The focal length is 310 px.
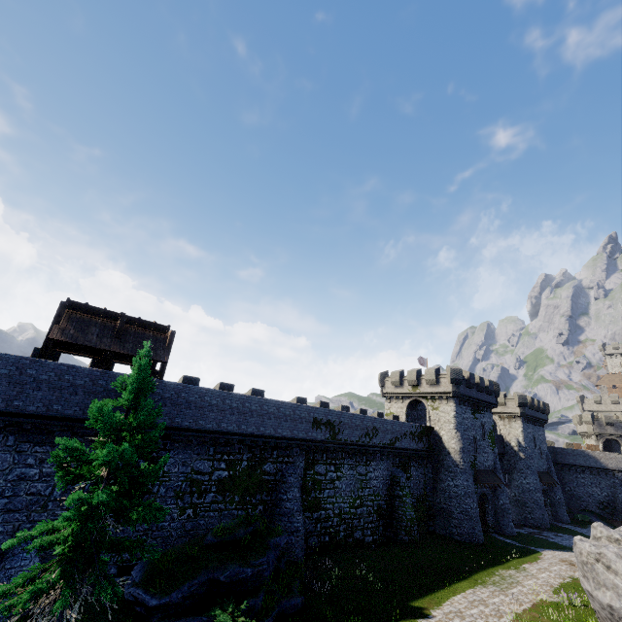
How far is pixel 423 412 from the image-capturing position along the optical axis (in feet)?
146

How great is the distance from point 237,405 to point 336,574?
1238 centimetres

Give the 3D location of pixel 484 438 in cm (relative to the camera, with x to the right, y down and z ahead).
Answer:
(2099, 1546, 3762)

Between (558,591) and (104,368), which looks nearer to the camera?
(104,368)

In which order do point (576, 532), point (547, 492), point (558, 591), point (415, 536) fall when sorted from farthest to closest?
point (547, 492)
point (576, 532)
point (415, 536)
point (558, 591)

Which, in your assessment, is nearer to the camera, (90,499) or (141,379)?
(90,499)

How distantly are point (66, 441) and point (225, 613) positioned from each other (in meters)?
9.14

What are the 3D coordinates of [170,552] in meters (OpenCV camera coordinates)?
(-6.74, 11.59, 14.93)

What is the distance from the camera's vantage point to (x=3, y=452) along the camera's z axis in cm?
1447

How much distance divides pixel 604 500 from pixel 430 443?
134ft

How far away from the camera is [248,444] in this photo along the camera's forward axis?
2169 centimetres

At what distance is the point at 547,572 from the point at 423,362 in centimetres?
2781

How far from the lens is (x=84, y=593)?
9648 mm

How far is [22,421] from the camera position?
14781mm

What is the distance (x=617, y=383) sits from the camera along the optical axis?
256 feet

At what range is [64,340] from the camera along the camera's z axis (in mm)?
16344

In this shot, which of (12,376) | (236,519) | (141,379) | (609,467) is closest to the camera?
(141,379)

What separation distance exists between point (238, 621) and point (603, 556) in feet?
42.7

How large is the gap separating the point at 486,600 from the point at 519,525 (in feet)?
99.3

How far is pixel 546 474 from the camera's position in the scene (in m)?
47.1

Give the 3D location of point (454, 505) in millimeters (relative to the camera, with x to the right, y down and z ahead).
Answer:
(14491, 19698, 31438)

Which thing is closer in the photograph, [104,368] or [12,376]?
[12,376]

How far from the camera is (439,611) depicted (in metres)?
16.7
